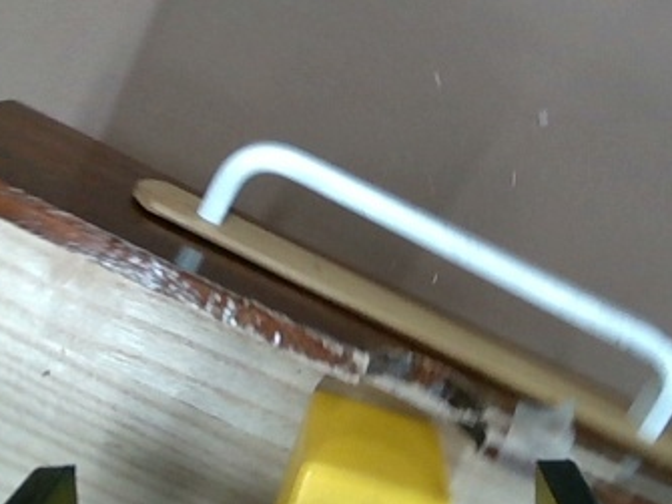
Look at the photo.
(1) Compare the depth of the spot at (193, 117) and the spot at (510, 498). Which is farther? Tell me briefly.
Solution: Farther: the spot at (193, 117)
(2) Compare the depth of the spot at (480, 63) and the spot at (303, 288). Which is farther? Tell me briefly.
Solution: Farther: the spot at (480, 63)
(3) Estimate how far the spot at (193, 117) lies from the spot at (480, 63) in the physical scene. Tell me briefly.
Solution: I get 138 mm.
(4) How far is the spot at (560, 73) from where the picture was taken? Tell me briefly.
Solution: Its depth is about 356 mm.
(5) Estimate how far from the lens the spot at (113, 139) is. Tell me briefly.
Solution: The camera is 372 mm from the spot at (113, 139).
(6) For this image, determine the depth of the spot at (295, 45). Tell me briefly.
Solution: About 356 mm from the camera.
